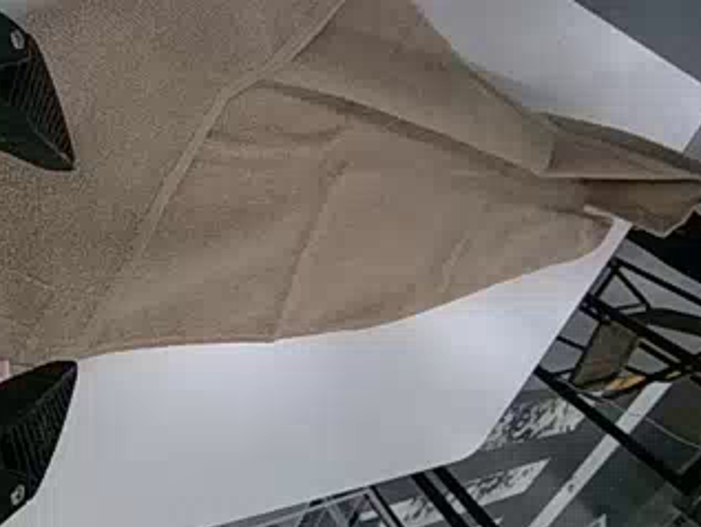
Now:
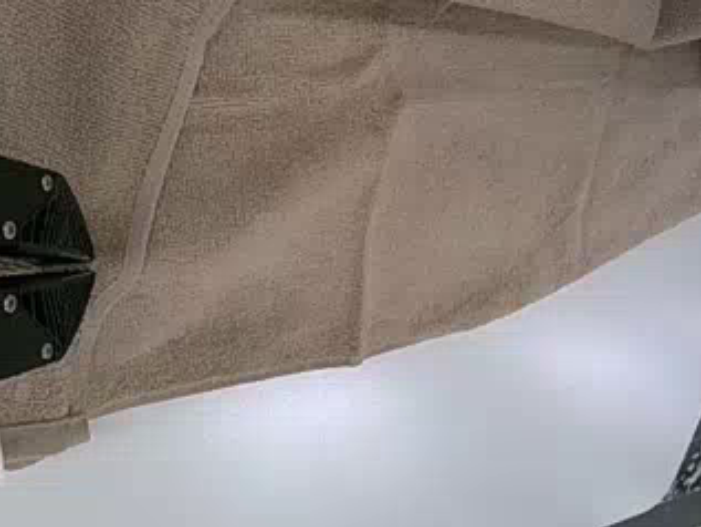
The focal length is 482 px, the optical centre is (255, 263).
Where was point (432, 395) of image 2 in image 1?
[325, 373]
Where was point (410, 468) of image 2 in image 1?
[300, 420]
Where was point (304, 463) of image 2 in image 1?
[226, 411]
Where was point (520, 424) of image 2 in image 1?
[384, 396]
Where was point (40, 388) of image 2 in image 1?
[53, 349]
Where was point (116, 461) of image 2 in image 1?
[95, 400]
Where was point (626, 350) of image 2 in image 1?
[470, 353]
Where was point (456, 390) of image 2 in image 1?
[343, 371]
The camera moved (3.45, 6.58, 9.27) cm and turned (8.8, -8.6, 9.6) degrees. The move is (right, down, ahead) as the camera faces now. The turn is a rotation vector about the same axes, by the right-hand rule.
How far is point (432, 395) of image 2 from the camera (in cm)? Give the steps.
Match in image 1: (325, 373)
Lens distortion: small
Without the rotation = (325, 373) rotated by (-8.8, 8.6, -9.6) degrees = (432, 439)
Shift in y = 439 − 395 = 44 px
Pixels from centre = 439 − 263 = 176 px
Depth = (focal length × move down − pixels from centre × move ahead) / shift = (482 × 6.58 − 176 × 9.27) / 44 = (3171.56 − 1631.52) / 44 = 1540.04 / 44 = 35.0 cm
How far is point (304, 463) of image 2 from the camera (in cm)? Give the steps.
Match in image 1: (226, 411)
Lens distortion: small
Without the rotation = (226, 411) rotated by (-8.8, 8.6, -9.6) degrees = (332, 495)
Shift in y = 495 − 463 = 32 px
Pixels from centre = 495 − 263 = 232 px
Depth = (focal length × move down − pixels from centre × move ahead) / shift = (482 × 6.58 − 232 × 9.27) / 32 = (3171.56 − 2150.64) / 32 = 1020.92 / 32 = 31.9 cm
